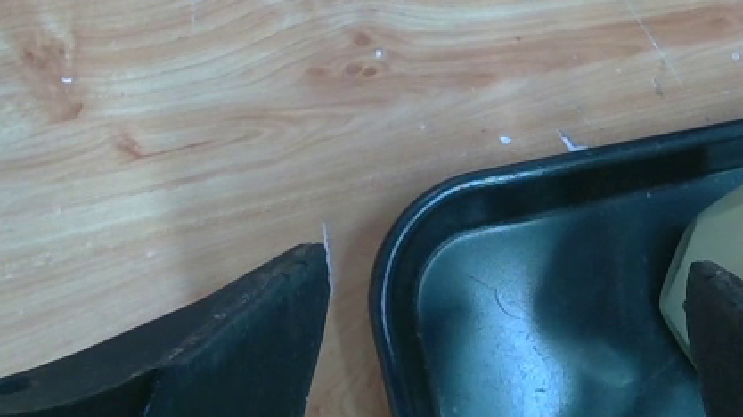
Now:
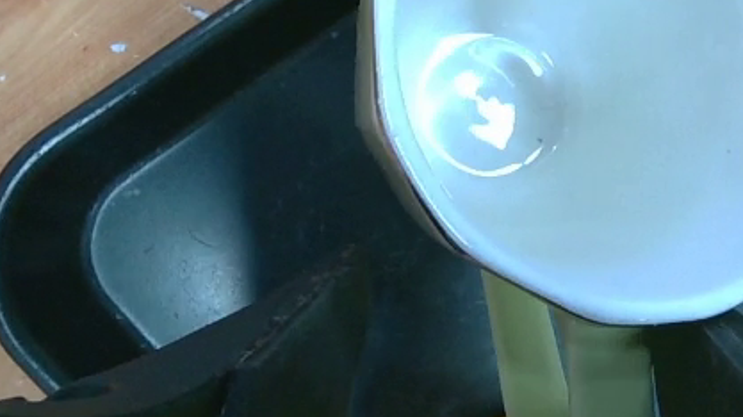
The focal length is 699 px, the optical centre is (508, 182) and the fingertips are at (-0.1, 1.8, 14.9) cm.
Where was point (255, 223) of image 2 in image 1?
[542, 308]
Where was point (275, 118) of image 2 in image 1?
[586, 238]
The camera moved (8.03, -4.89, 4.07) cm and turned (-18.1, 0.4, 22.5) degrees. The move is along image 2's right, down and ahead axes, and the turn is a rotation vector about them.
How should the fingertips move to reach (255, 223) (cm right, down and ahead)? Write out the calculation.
Match in image 1: (542, 308)
Lens distortion: small
Corrected for the turn = (542, 308) rotated by (18.1, -0.4, -22.5) degrees = (539, 69)
Shift in x = 539 - 255 = 284 px
Pixels from centre = 539 - 508 = 31 px
Depth = (focal length * move right - pixels from centre * move ahead) / shift = (699 * 8.03 - 31 * 4.07) / 284 = (5612.97 - 126.17) / 284 = 5486.8 / 284 = 19.3 cm
Right of the camera = (x - centre x) * depth / focal length = (255 - 508) * 19.3 / 699 = -7.0 cm
Down from the camera = (y - centre y) * depth / focal length = (223 - 182) * 19.3 / 699 = 1.1 cm
Offset = (right, down, depth) - fingertips = (-7.0, 1.1, 19.3) - (-0.1, 1.8, 14.9) = (-6.9, -0.7, 4.4) cm
Would closing now pinch that exact spot? no
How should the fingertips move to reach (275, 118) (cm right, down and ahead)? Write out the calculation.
Match in image 1: (586, 238)
Lens distortion: small
Corrected for the turn = (586, 238) rotated by (18.1, -0.4, -22.5) degrees = (555, -15)
Shift in x = 555 - 275 = 280 px
Pixels from centre = 555 - 508 = 47 px
Depth = (focal length * move right - pixels from centre * move ahead) / shift = (699 * 8.03 - 47 * 4.07) / 280 = (5612.97 - 191.29) / 280 = 5421.68 / 280 = 19.4 cm
Right of the camera = (x - centre x) * depth / focal length = (275 - 508) * 19.4 / 699 = -6.5 cm
Down from the camera = (y - centre y) * depth / focal length = (118 - 182) * 19.4 / 699 = -1.8 cm
Offset = (right, down, depth) - fingertips = (-6.5, -1.8, 19.4) - (-0.1, 1.8, 14.9) = (-6.4, -3.6, 4.5) cm
Would closing now pinch that exact spot? no
